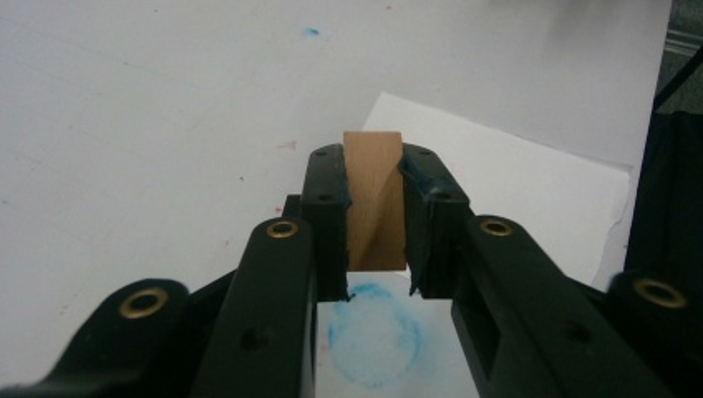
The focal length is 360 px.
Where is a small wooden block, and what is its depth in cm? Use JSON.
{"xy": [372, 148], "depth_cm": 10.4}
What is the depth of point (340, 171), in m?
0.095
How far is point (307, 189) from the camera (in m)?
0.087
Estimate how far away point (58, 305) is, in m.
0.195
